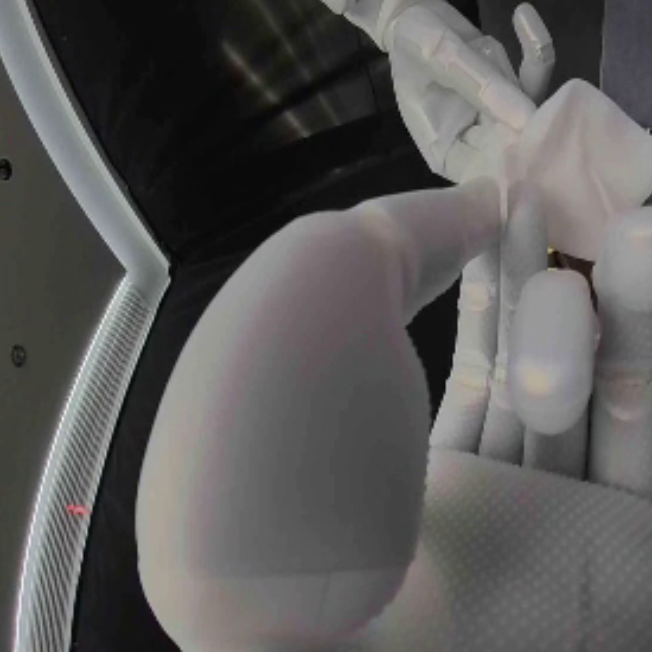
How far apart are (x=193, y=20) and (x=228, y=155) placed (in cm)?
38.6

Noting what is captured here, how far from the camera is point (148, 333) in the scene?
1.259 m

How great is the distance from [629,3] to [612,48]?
0.146ft

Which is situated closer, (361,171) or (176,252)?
(361,171)

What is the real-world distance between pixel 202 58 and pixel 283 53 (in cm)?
27.4

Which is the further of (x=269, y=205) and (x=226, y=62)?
(x=269, y=205)

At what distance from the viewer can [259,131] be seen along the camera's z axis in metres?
1.004

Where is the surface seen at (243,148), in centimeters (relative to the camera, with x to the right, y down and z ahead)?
(-30.2, -47.6, 104.4)

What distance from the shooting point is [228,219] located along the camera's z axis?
1.217 meters

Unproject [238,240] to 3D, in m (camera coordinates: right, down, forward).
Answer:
(-0.340, -0.253, 1.213)

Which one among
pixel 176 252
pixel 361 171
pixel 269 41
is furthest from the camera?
pixel 176 252

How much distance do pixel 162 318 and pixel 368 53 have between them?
108.0 centimetres

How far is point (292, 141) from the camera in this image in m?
1.013

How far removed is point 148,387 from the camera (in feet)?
3.705

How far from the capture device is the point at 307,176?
1081mm

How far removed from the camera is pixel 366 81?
869mm

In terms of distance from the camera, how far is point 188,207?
3.988 feet

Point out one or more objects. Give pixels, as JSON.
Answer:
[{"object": "white sheet face mask", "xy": [591, 150]}]
